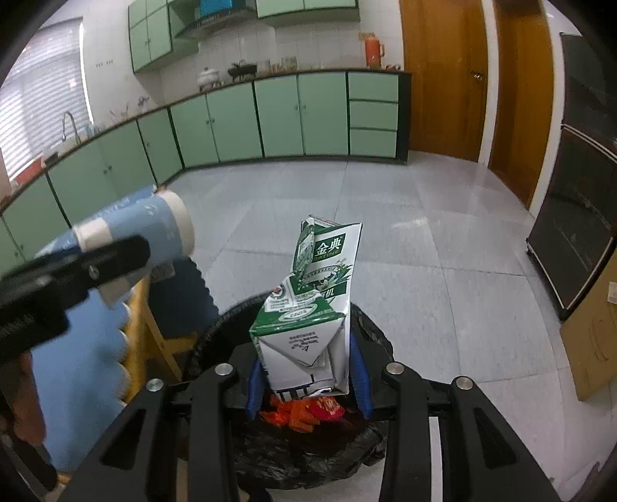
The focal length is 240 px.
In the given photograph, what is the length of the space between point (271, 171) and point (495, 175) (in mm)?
2113

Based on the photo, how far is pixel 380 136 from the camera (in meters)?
1.58

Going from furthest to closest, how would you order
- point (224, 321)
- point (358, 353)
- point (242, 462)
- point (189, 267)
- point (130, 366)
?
1. point (189, 267)
2. point (224, 321)
3. point (242, 462)
4. point (130, 366)
5. point (358, 353)

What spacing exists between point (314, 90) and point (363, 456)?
1956mm

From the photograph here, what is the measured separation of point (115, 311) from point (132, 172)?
1962 mm

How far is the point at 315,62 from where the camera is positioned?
163.8 centimetres

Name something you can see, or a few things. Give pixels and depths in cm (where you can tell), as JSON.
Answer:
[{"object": "cup", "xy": [154, 224]}, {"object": "green-and-white milk carton", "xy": [309, 309], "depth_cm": 9.5}]

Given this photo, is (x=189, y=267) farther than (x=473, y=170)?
No

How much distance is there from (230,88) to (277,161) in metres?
0.80

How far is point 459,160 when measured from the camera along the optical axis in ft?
6.19

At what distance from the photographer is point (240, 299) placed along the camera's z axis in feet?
2.77

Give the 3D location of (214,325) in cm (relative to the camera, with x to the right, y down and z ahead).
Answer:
(-17.5, 11.6, 40.6)

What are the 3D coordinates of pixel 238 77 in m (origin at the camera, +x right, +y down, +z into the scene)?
(-0.655, -1.719, 1.622)

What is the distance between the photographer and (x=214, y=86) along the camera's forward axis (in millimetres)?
1674

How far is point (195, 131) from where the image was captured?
5.910 ft

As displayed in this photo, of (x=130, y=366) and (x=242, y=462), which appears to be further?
(x=242, y=462)

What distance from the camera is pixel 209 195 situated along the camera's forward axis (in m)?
1.57

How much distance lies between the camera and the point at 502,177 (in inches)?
64.46
